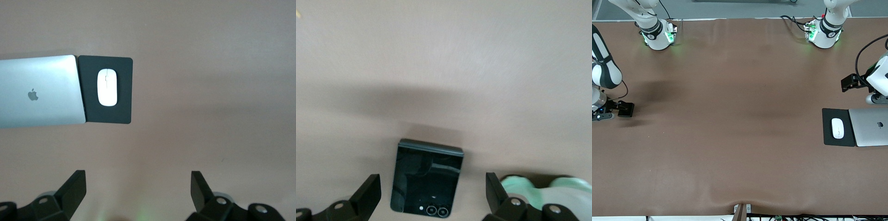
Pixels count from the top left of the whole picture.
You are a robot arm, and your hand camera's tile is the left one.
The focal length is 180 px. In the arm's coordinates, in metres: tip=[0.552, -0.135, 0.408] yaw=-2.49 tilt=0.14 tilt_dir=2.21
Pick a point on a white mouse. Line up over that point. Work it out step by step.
White mouse: pixel (106, 86)
Going straight down, the gripper lands at: (146, 102)
Error right in the picture ≈ -0.117 m
Error up in the picture ≈ 0.053 m
Picture right, in the arm's axes = (cos(yaw), sin(yaw)) = (cos(-2.49), sin(-2.49)) = (-0.795, -0.606)
Picture up, in the arm's axes = (-sin(yaw), cos(yaw)) = (0.606, -0.795)
Move = error right * picture right + error up * picture up = -0.117 * (-0.795, -0.606) + 0.053 * (0.606, -0.795) = (0.125, 0.029) m
Goal = tip + move = (0.552, -0.135) + (0.125, 0.029) = (0.677, -0.106) m
Distance to move = sqrt(0.125^2 + 0.029^2) = 0.128 m
Lined up before moving (within 0.02 m)? 0.128 >= 0.02, so no
